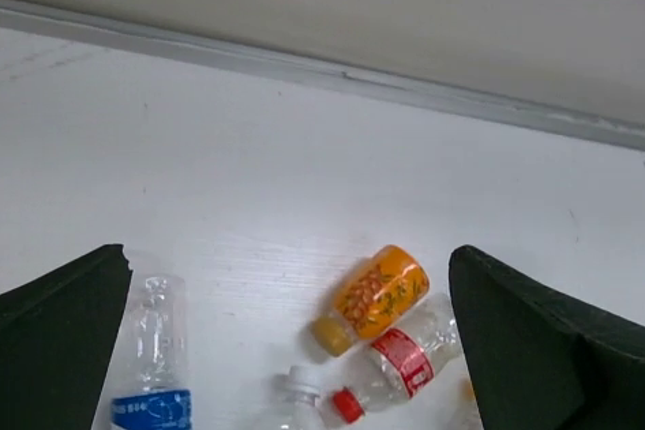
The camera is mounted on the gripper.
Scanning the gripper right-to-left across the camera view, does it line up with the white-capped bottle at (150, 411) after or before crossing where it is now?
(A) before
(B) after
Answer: (B)
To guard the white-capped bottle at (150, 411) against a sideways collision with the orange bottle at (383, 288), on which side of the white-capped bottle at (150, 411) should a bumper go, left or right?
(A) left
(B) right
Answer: (B)
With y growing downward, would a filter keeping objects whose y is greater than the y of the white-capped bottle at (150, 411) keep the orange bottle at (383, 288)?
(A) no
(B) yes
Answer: (A)
